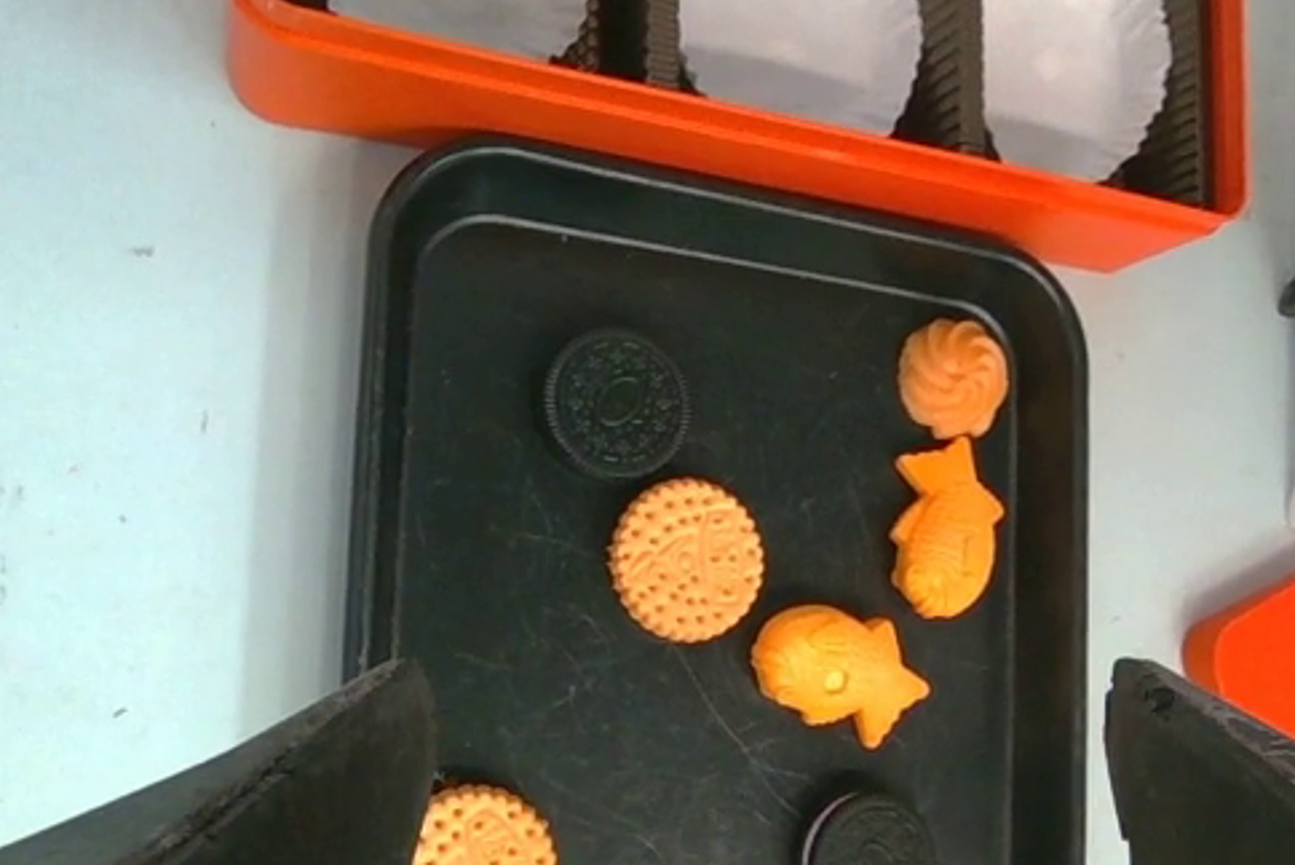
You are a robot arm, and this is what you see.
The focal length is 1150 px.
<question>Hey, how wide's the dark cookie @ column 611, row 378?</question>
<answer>42 millimetres</answer>
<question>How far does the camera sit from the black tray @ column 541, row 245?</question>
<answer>342 millimetres</answer>
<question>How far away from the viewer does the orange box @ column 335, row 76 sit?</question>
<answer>284 millimetres</answer>
